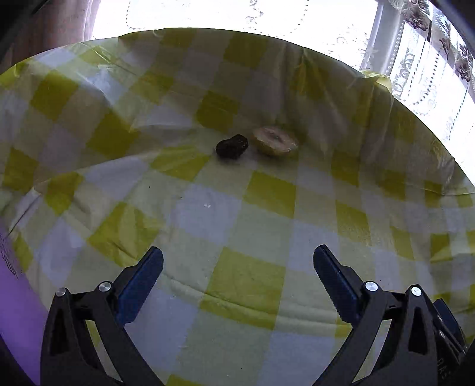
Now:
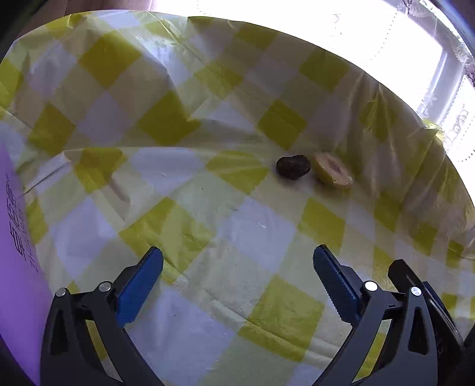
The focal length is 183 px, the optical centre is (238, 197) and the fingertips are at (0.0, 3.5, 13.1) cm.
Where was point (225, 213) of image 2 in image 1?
[171, 202]
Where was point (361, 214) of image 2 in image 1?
[315, 175]
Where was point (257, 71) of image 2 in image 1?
[186, 70]
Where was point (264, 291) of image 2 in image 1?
[216, 264]
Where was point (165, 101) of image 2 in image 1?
[107, 119]
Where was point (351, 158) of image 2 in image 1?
[292, 125]
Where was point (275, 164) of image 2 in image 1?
[215, 149]
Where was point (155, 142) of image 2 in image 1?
[106, 157]
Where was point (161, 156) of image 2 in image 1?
[111, 168]
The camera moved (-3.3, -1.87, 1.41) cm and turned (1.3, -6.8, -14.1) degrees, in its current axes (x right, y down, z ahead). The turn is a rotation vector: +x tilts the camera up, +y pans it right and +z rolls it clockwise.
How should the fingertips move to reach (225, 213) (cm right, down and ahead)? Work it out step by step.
In image 1: (171, 202)
Lens distortion: too large to triangulate
Depth by eye ≈ 16.2 cm
Right of the camera = (x - centre x) * depth / focal length = (225 - 238) * 16.2 / 183 = -1.2 cm
Down from the camera = (y - centre y) * depth / focal length = (213 - 197) * 16.2 / 183 = 1.4 cm
Offset = (right, down, depth) - fingertips = (-1.2, 1.4, 16.2) - (0.0, 3.5, 13.1) = (-1.2, -2.1, 3.1) cm
Between the fingers? no
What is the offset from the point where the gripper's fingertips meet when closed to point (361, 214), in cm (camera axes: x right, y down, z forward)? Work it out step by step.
In image 1: (315, 175)
Lens distortion: too large to triangulate
Depth by eye ≈ 21.9 cm
Right of the camera ≈ 17.5 cm
Down from the camera ≈ 2.5 cm
Offset = (right, down, depth) - fingertips = (17.5, 2.5, 21.9) - (0.0, 3.5, 13.1) = (17.5, -1.0, 8.8) cm
Between the fingers? no
